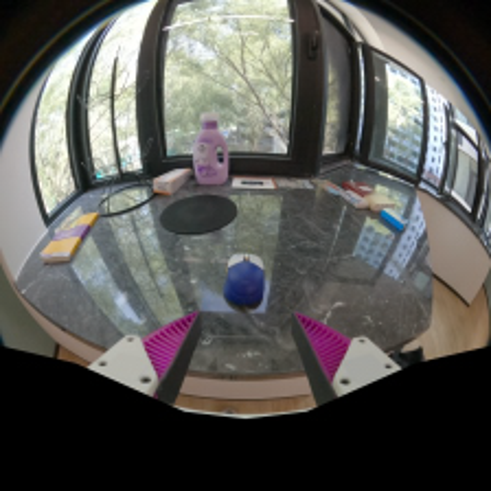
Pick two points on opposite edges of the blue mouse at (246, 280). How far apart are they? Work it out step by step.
Actual size ~ 5.7 cm
Edges: (226, 280), (264, 280)
Apparent size = 264 - 226 = 38 px
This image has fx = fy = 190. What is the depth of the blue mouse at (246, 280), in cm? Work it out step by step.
Distance = focal length * actual size / apparent size = 190 * 5.7 / 38 = 28.5 cm
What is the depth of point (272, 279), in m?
0.332
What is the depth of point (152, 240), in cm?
41.4
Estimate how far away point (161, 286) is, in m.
0.311
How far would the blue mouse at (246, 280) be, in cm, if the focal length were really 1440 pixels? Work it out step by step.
Distance = focal length * actual size / apparent size = 1440 * 5.7 / 38 = 216.0 cm
